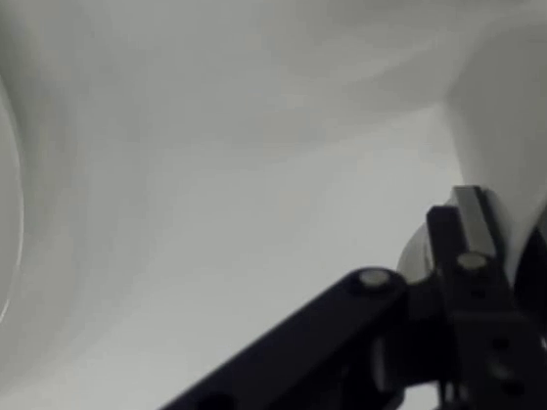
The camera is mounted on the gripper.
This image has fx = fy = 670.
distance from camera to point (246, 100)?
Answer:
25.0 cm
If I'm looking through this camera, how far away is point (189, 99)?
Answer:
25.3 cm
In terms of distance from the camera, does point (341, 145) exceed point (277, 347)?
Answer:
yes
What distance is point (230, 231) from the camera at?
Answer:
27.7 cm
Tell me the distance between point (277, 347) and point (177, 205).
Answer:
17.6 cm
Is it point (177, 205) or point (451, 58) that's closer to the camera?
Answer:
point (451, 58)
